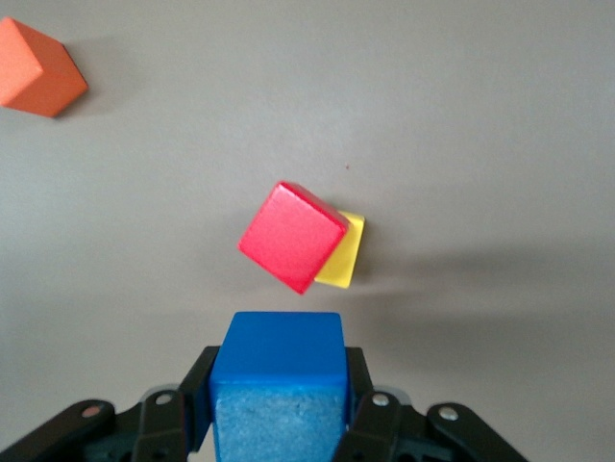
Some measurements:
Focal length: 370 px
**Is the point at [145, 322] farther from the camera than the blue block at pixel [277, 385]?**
Yes

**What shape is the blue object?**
A cube-like block

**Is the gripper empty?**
No, it is holding a block.

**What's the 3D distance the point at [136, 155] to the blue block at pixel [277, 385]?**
27.8 centimetres or so.

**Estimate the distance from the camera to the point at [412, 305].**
Its depth is about 30.5 centimetres.

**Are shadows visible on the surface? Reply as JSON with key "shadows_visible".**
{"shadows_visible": true}

